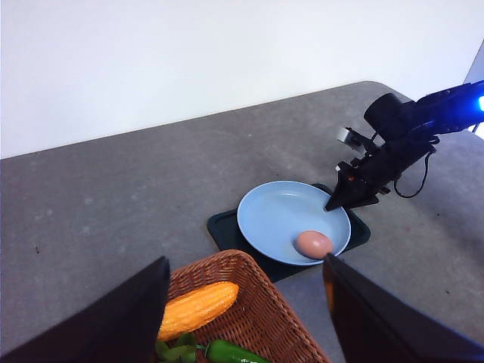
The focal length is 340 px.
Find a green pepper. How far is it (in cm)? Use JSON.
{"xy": [221, 351], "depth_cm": 41.4}
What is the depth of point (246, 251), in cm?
58.3
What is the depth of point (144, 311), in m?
0.098
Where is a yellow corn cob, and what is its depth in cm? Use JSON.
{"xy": [193, 309], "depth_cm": 43.8}
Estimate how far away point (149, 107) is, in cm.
82.9
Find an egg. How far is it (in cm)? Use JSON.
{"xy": [313, 245], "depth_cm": 55.6}
